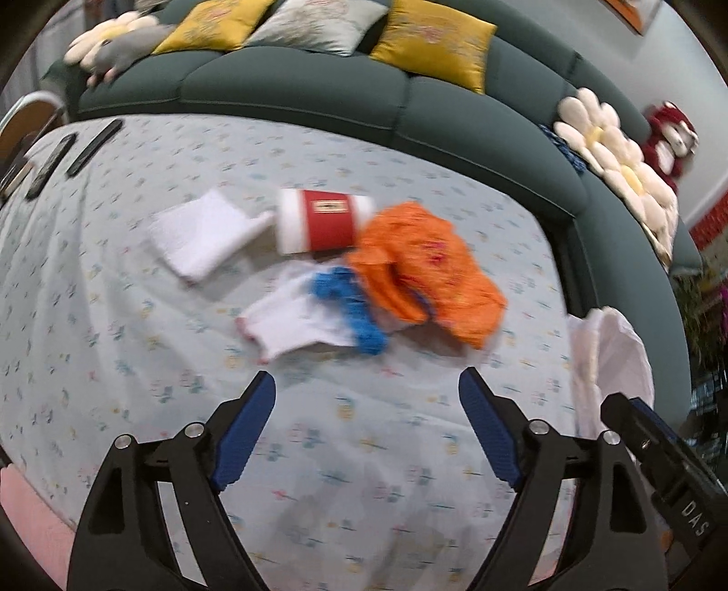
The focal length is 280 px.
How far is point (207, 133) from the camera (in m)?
0.316
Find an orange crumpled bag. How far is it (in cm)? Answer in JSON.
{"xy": [428, 273], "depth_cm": 22.5}
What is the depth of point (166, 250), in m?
0.210
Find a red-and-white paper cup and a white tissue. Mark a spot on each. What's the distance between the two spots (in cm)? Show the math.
Red-and-white paper cup: pixel (326, 221), depth ≈ 23.5 cm
White tissue: pixel (200, 237), depth ≈ 22.7 cm
Difference across the image ≈ 12.1 cm
Depth difference = 23.5 − 22.7 = 0.8 cm
Distance = √(difference across the image² + depth difference²) = √(12.1² + 0.8²) = 12.1 cm
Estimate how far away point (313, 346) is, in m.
0.221
